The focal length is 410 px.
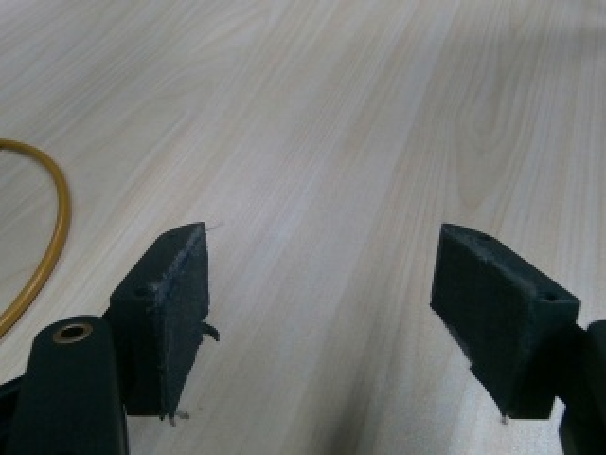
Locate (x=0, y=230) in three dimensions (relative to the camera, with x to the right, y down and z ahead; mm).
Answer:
(-142, 1, 185)

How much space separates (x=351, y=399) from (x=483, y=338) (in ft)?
0.21

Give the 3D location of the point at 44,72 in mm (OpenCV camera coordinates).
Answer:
(-174, -104, 266)

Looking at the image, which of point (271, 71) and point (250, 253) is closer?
point (250, 253)

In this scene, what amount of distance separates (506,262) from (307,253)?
0.10m

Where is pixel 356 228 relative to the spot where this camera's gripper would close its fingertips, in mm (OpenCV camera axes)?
(17, -6, 64)

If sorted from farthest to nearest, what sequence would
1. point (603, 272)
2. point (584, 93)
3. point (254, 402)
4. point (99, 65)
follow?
1. point (99, 65)
2. point (584, 93)
3. point (603, 272)
4. point (254, 402)

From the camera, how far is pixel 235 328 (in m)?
0.15

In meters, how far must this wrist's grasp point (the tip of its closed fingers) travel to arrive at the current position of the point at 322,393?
0.06

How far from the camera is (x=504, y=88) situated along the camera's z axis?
0.23m

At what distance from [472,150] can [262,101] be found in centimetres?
11.6

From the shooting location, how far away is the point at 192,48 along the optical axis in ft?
0.90

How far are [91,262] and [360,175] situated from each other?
127 mm

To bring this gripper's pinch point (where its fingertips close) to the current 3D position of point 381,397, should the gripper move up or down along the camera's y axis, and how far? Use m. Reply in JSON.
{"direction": "down", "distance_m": 0.049}

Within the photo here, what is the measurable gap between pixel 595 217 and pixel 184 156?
19.0 cm

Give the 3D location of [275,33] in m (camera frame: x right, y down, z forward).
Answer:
(-0.019, -0.133, 0.280)

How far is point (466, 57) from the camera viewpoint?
0.25m

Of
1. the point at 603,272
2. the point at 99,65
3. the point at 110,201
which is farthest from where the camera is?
the point at 99,65

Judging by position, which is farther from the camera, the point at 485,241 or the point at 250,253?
the point at 250,253

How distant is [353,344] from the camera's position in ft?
0.48

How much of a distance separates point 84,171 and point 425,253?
17.2 centimetres

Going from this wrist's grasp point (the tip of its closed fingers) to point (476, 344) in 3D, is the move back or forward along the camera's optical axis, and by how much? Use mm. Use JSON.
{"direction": "back", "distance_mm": 26}

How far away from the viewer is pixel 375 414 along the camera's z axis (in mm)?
133

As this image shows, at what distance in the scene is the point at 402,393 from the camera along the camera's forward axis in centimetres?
13.6

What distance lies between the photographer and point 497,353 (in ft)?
0.26

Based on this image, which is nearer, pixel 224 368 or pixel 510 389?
pixel 510 389

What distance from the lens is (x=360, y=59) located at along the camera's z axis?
0.25 metres
